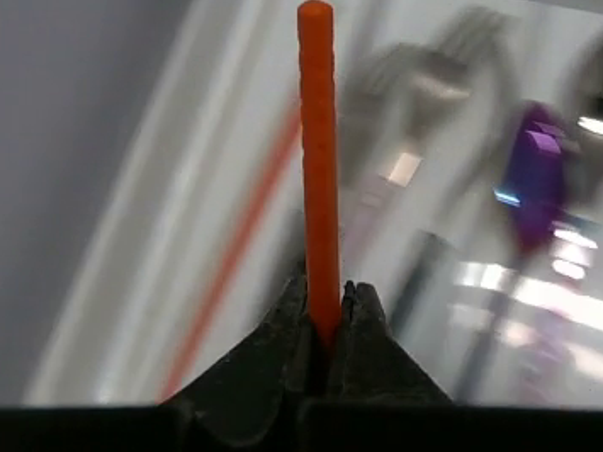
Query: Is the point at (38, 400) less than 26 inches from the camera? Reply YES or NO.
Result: YES
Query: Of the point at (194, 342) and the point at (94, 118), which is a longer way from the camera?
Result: The point at (94, 118)
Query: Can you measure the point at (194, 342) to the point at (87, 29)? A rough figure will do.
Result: 7 inches
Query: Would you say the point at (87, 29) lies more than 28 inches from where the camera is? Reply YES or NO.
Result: NO
